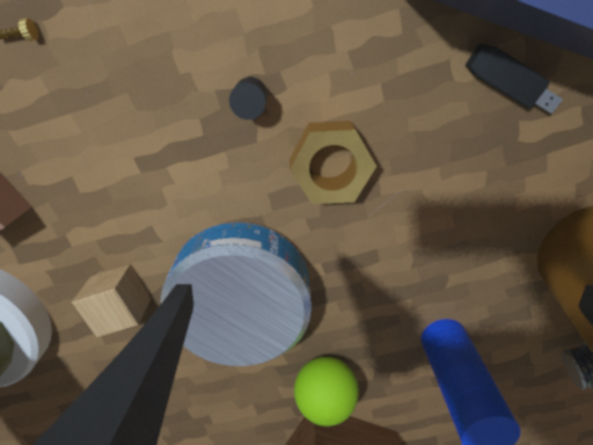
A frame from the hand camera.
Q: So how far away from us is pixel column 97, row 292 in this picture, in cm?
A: 24 centimetres
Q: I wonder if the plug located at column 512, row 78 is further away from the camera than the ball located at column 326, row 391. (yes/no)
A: no
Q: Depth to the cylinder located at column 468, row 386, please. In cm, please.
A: 24 centimetres
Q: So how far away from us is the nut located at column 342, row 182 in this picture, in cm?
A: 23 centimetres
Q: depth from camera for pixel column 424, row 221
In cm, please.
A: 25 centimetres
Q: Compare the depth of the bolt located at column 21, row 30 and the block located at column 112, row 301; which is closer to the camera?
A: the bolt
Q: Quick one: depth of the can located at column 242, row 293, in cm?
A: 23 centimetres
